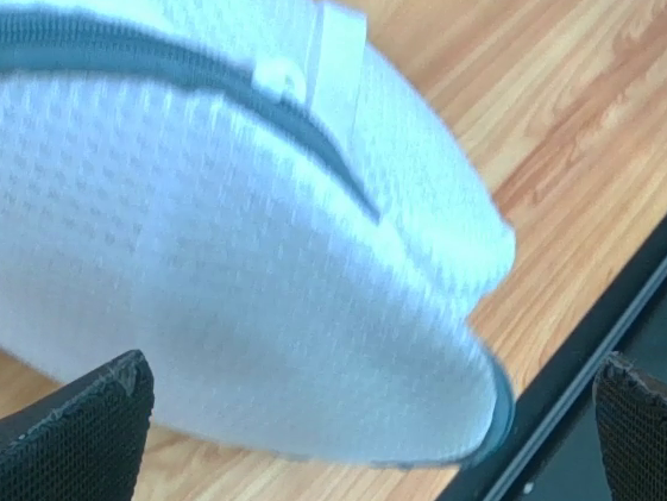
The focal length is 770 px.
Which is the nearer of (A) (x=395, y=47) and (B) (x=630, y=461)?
(B) (x=630, y=461)

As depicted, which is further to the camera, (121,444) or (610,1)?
(610,1)

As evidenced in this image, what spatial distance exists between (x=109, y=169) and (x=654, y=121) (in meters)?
0.309

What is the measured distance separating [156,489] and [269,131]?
0.160 m

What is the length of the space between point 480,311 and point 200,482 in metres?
0.130

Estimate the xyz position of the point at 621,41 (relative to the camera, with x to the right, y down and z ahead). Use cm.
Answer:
(14.2, -10.3, 37.6)

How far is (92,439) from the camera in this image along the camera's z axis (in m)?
0.118

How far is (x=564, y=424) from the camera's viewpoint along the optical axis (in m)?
0.321

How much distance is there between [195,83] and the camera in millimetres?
132

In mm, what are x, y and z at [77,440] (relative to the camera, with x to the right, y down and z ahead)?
(-37, 28, 113)

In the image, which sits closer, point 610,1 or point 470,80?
point 470,80

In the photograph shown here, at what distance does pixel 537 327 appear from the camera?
1.062 ft

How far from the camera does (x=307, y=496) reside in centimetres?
27.0

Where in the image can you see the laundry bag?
[175, 252]

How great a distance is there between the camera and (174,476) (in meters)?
0.254

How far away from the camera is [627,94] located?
37.1 cm

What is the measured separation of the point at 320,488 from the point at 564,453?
0.109 meters

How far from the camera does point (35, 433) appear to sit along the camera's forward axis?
0.102m
